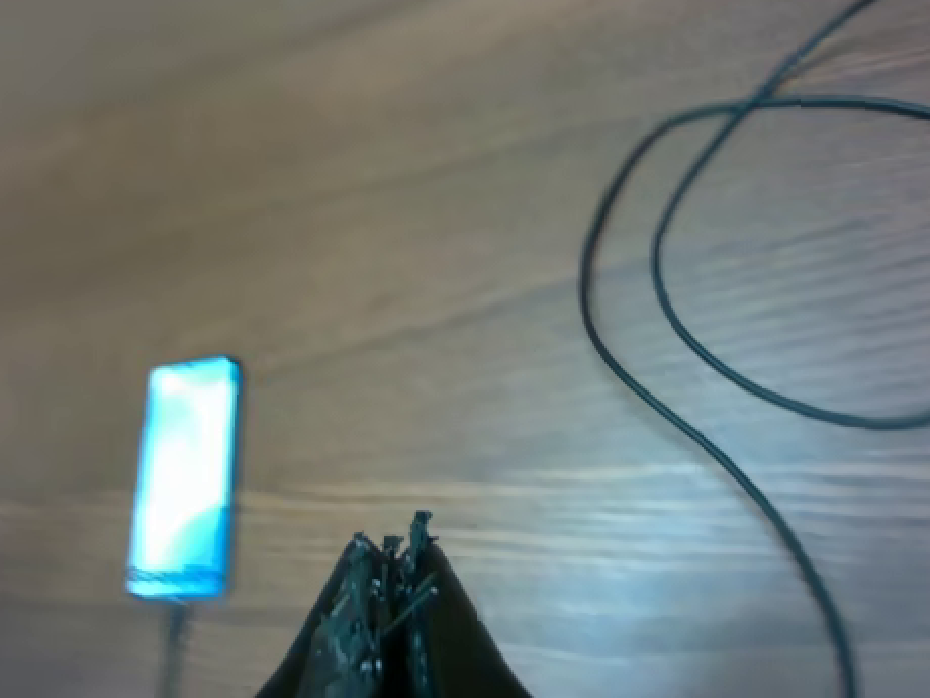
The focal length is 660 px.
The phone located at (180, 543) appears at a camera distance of 0.425 m.
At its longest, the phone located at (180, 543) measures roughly 0.157 m.
